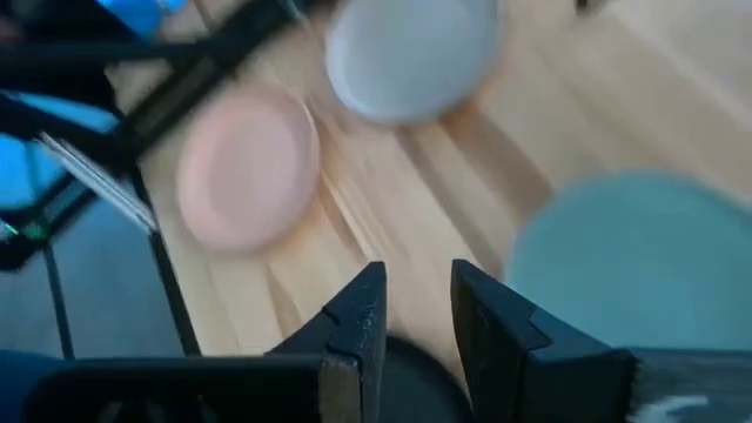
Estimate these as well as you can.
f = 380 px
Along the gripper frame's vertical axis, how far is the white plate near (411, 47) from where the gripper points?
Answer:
Up by 7.8 cm.
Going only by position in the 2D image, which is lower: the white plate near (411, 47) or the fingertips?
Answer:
The fingertips.
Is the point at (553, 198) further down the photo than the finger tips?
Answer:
No.
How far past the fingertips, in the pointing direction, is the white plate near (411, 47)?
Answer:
Roughly 34.7 cm.
